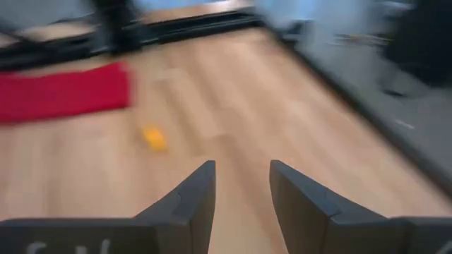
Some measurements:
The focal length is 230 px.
how far do I still have to push forward to be even with the red cloth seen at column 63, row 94
A rough figure will do.
Answer: Along the tool axis, the red cloth sits beyond the tool tip by 31 cm.
With respect to the gripper, is the red cloth located on the left or on the right?
Answer: Aligning the TCP with the red cloth requires a shift to the left.
